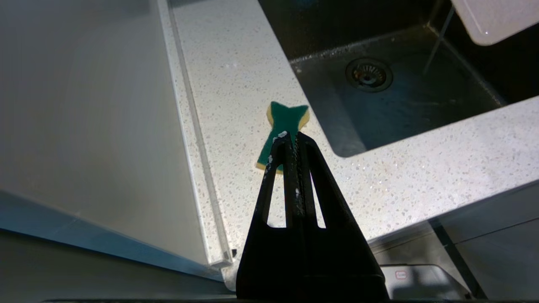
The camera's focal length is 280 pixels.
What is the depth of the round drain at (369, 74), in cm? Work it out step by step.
Physical size ~ 11.8 cm
Edge pixels: (346, 67), (391, 82)
Apparent size = sqrt((391 - 346)**2 + (82 - 67)**2) = 47 px
Depth = focal length * physical size / apparent size = 280 * 11.8 / 47 = 70.3 cm
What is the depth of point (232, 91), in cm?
40.3
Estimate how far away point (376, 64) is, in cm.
71.6
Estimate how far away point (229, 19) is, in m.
0.486
